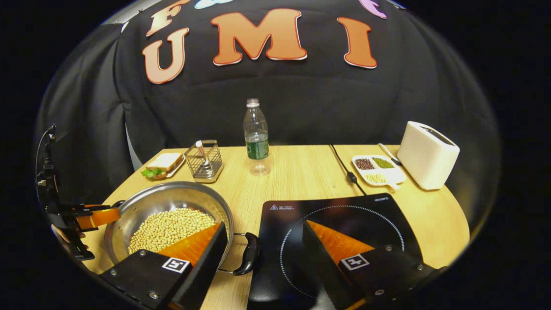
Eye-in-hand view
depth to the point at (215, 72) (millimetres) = 533
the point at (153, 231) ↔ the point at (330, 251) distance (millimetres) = 334
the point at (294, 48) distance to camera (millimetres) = 472
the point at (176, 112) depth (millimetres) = 624
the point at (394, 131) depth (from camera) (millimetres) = 618
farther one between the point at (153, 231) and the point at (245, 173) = point at (245, 173)
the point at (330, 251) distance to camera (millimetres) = 89
